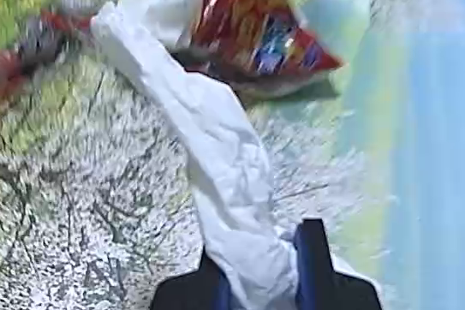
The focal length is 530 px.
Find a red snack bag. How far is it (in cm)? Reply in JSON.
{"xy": [247, 34], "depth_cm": 28.2}
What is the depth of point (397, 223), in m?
0.244
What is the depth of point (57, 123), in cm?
26.0
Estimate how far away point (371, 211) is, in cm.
24.8
